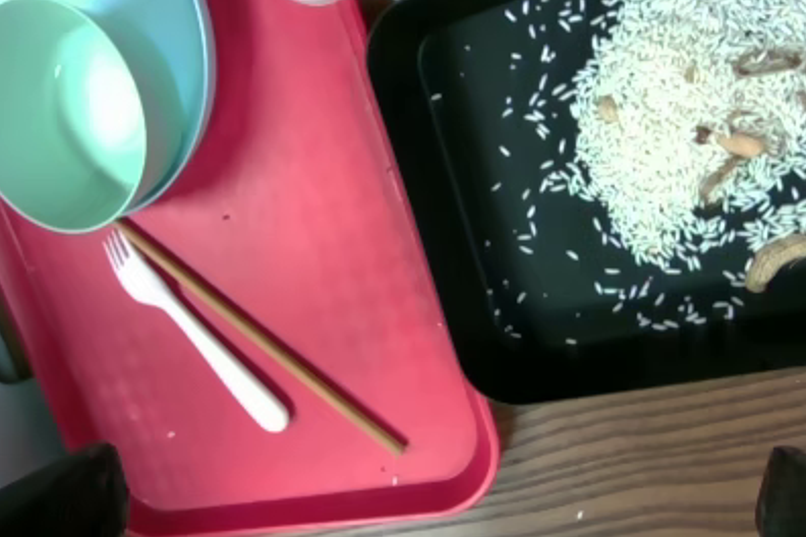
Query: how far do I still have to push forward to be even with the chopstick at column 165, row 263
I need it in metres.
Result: 0.270 m
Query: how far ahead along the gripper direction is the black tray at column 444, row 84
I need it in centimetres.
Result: 24.4 cm
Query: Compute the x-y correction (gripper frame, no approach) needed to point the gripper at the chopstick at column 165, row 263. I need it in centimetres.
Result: left 16.3 cm; down 10.4 cm
